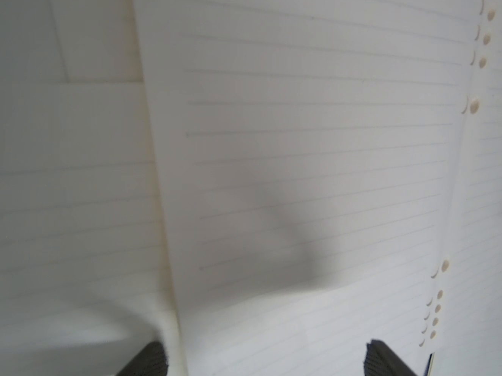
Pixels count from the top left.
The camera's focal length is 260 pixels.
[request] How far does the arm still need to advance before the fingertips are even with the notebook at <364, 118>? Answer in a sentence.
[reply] In the pointing direction, the distance still to close between the jaws and the notebook at <364, 118> is 4.3 cm.
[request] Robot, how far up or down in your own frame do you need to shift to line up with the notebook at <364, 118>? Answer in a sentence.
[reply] According to the wrist camera, the notebook at <364, 118> sits relative to the claw's center line at 7.3 cm up.
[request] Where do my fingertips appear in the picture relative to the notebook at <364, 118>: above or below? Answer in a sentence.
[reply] The fingertips appear below the notebook at <364, 118> in the picture.
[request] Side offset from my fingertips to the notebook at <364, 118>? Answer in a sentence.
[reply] Taken left-right from the claw, the notebook at <364, 118> is located 3.9 cm to the right.
